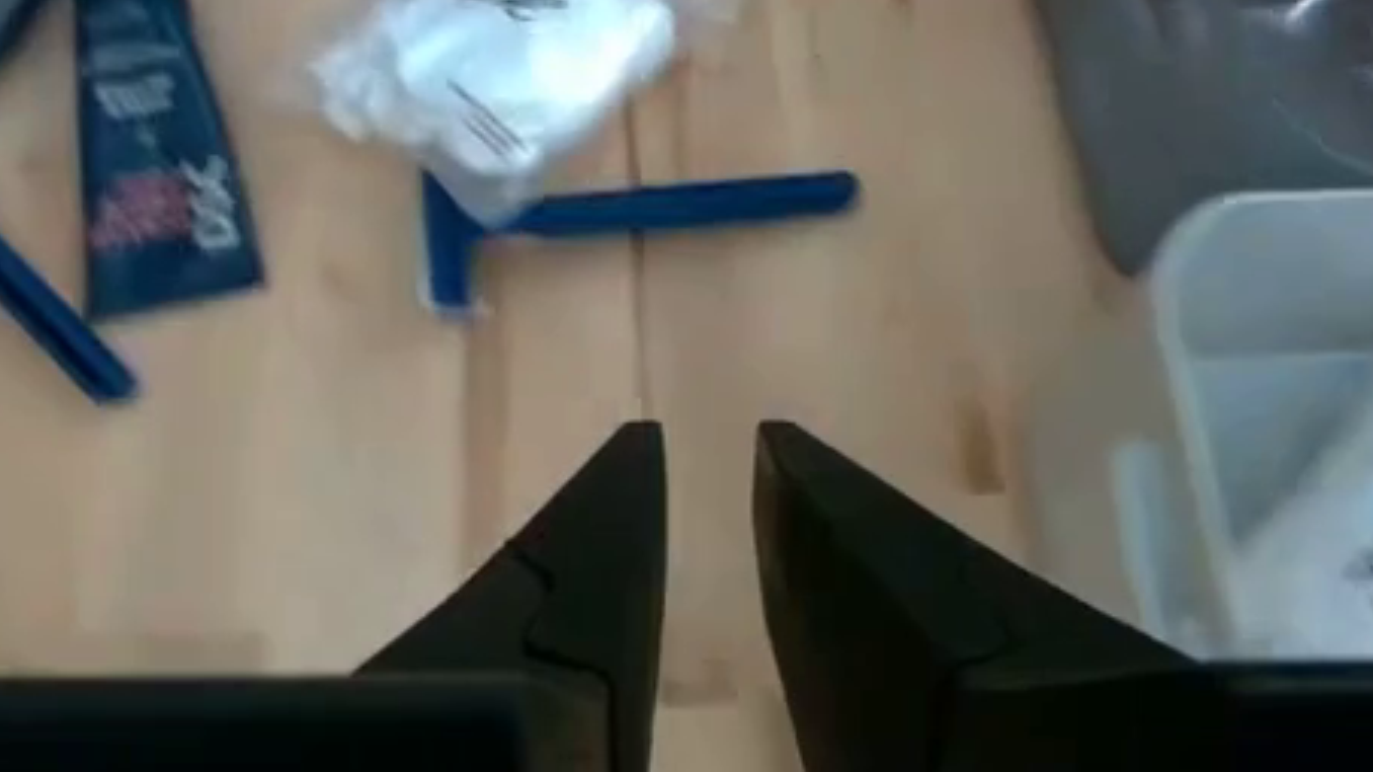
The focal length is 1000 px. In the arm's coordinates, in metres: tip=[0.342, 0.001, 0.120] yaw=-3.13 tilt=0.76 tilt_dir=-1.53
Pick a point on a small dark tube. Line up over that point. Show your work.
Small dark tube: pixel (150, 165)
Going straight down, the gripper lands at: (695, 610)
Gap right in the image ≈ -0.140 m
Gap up in the image ≈ 0.107 m
Image right, in the arm's axes = (cos(yaw), sin(yaw)) = (cos(-3.13), sin(-3.13)) = (-1.000, -0.012)
Image up, in the arm's axes = (-sin(yaw), cos(yaw)) = (0.012, -1.000)
Move = gap right * image right + gap up * image up = -0.140 * (-1.000, -0.012) + 0.107 * (0.012, -1.000) = (0.141, -0.105) m
New position = tip + move = (0.342, 0.001) + (0.141, -0.105) = (0.483, -0.104) m
Distance to move = sqrt(0.141^2 + (-0.105)^2) = 0.176 m
Lined up to begin with (within 0.02 m)? 0.176 >= 0.02, so no
